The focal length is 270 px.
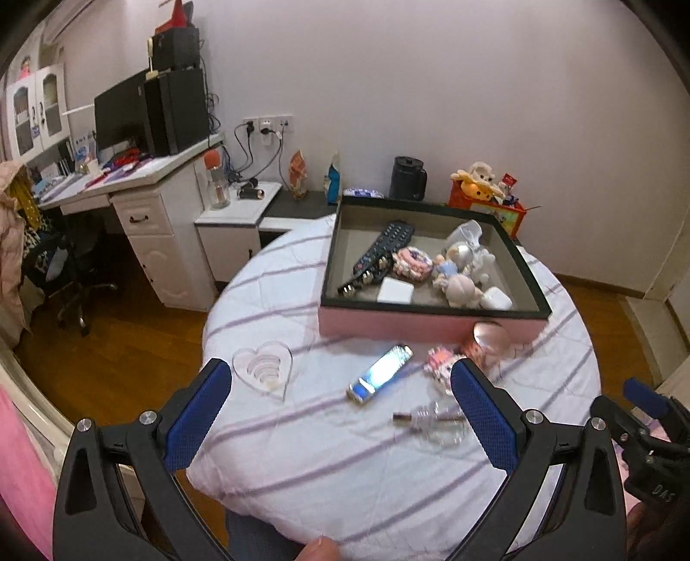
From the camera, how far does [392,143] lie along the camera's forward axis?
106.8 cm

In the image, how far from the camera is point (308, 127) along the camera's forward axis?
1057mm

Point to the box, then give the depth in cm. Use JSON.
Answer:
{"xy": [426, 319], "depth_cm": 26.1}

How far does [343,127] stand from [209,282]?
96.5 centimetres

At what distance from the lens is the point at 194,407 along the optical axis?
7.3cm

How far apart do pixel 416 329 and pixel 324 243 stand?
0.211 metres

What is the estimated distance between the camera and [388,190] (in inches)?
48.26

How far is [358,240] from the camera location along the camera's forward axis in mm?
419

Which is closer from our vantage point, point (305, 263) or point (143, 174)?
point (305, 263)

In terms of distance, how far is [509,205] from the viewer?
0.995 metres

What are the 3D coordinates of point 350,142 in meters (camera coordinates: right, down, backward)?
(0.052, -0.642, -1.089)

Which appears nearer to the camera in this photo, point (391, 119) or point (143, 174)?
point (143, 174)

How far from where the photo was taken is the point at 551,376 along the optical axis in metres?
0.239

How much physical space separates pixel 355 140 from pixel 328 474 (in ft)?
3.977

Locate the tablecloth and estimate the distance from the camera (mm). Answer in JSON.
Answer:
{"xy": [301, 452], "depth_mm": 196}

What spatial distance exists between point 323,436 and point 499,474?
17.5 cm

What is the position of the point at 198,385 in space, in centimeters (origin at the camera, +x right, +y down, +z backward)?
(-5.1, 3.7, -8.2)

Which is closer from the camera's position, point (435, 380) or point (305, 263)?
point (435, 380)

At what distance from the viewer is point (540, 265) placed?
39.8 centimetres
